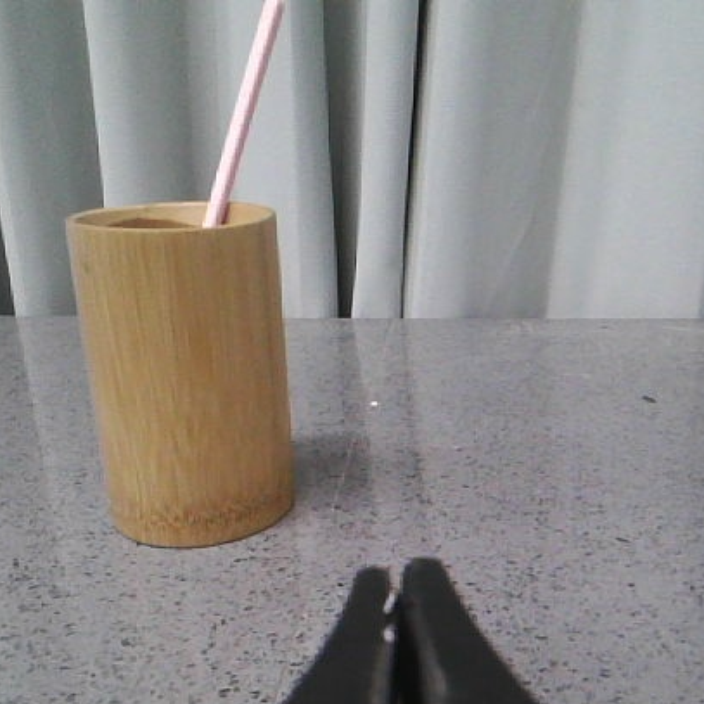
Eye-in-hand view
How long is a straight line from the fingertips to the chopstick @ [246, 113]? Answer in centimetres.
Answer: Approximately 30.6cm.
